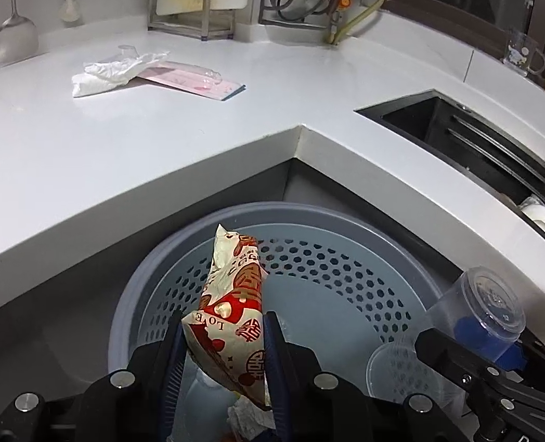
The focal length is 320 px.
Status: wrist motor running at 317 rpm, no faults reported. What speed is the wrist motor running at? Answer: The wrist motor is running at 317 rpm.
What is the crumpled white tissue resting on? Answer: The white counter
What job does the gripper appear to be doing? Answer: Throwing away a wrapper
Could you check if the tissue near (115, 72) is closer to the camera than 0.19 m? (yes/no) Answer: no
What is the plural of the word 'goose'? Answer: The plural of 'goose' is 'geese'.
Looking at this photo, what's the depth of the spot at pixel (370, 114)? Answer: ~0.350 m
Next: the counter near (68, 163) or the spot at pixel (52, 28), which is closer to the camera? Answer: the counter near (68, 163)
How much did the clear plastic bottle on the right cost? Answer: I can't tell the bottle's price from the photo.
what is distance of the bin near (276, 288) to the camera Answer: ~0.349 m
